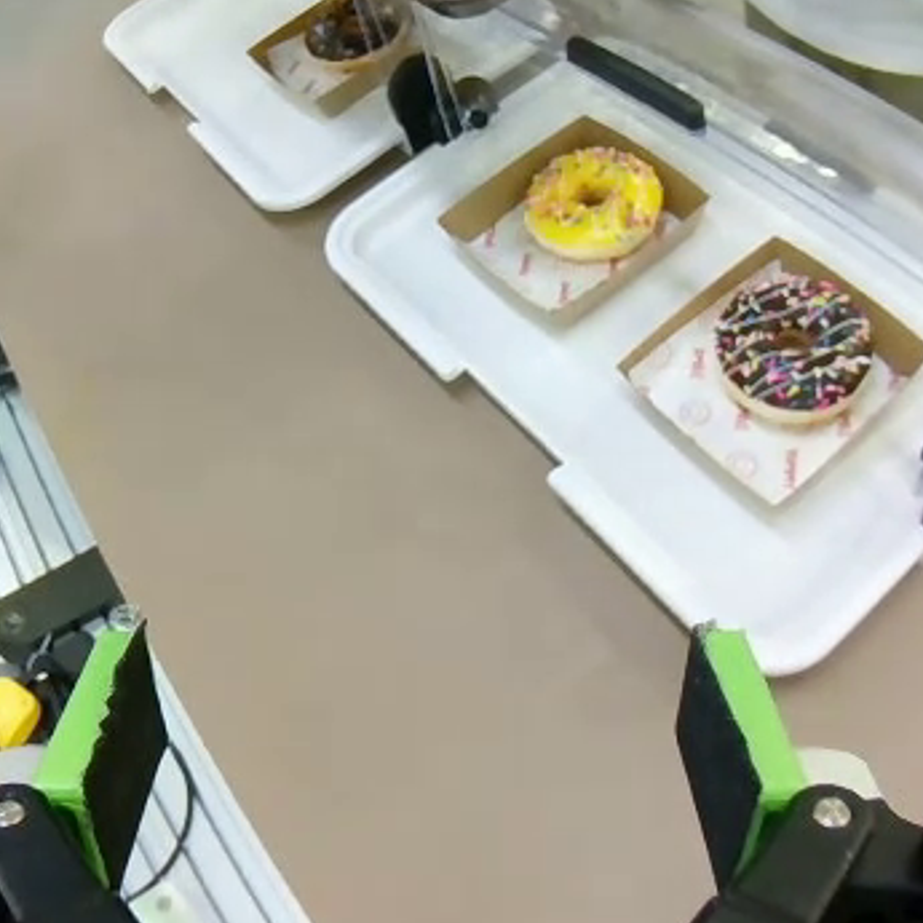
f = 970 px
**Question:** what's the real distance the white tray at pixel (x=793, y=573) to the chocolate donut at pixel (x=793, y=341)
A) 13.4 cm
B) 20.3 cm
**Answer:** A

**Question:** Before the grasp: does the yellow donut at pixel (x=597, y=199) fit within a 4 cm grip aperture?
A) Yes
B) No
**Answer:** B

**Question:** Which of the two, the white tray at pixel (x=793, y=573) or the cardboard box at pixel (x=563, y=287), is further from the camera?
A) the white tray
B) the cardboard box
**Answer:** B

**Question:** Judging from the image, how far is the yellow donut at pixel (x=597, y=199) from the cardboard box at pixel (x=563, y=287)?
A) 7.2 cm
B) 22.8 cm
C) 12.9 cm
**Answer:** A

